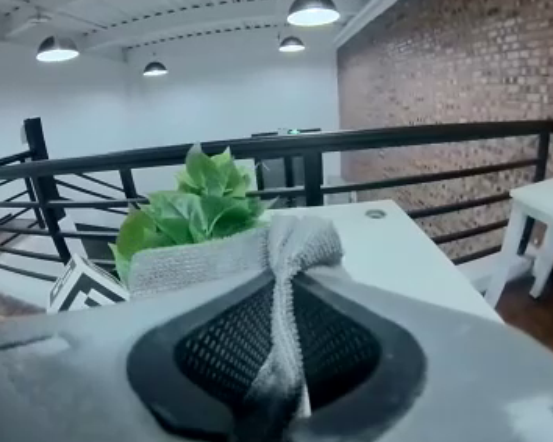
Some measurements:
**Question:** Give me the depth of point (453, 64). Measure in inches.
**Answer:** 60.8 inches

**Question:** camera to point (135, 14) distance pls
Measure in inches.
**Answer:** 107.6 inches

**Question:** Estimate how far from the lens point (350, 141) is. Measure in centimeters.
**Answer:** 82.6 centimeters

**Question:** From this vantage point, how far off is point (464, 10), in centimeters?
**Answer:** 113.8 centimeters

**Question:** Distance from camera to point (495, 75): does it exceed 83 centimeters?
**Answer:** yes

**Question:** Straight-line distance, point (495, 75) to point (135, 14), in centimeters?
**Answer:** 518.1 centimeters

